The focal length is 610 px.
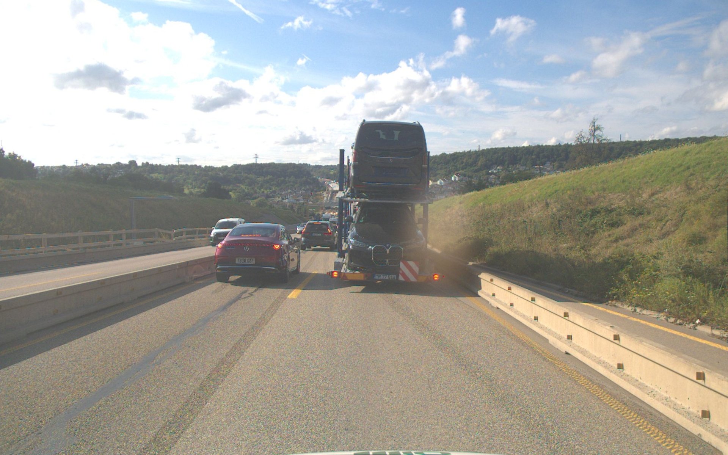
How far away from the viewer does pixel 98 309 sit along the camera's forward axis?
1010 centimetres

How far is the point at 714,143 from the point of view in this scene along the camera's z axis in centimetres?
3298

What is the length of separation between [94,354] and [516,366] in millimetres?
4756

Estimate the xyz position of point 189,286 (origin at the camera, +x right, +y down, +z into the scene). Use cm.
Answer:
(-430, 142, 1459)

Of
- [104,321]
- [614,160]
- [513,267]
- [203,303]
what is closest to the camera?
[104,321]

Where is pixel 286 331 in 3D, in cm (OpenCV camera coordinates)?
(-119, 146, 865)

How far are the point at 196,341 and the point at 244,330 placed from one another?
39.3 inches

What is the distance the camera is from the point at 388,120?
14102mm

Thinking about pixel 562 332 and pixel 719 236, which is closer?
pixel 562 332

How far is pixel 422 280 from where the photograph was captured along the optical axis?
13811 mm

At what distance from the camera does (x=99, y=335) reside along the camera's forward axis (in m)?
8.36

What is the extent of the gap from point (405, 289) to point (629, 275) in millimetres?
4749

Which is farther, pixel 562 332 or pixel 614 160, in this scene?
pixel 614 160

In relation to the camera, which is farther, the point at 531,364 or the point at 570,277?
the point at 570,277

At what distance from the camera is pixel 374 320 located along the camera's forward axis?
9738 mm

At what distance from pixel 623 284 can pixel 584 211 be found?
24.2 meters

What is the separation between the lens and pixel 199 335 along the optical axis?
818 cm

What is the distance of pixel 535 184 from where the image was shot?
61519mm

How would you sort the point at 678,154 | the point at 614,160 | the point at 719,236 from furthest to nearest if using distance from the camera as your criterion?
the point at 614,160 → the point at 678,154 → the point at 719,236

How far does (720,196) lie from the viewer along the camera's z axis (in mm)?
17688

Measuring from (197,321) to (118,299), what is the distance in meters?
2.39

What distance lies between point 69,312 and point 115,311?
1327 millimetres

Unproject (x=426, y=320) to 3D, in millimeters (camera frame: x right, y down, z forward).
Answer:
(897, 1472, 9727)
